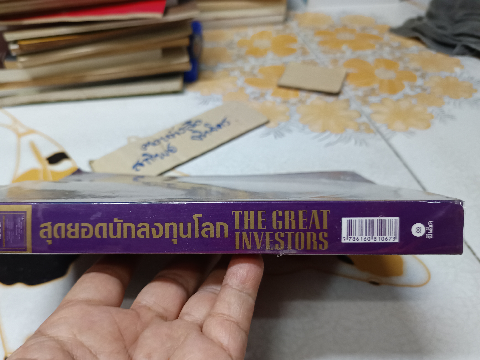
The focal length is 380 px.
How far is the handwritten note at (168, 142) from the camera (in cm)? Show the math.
Opposite edges: (98, 172), (254, 108)
Real size ≈ 15.9 cm
Apparent size = √((254 - 98)² + (172 - 108)²) = 169 px
Depth = focal length · real size / apparent size = 380 · 15.9 / 169 = 35.8 cm
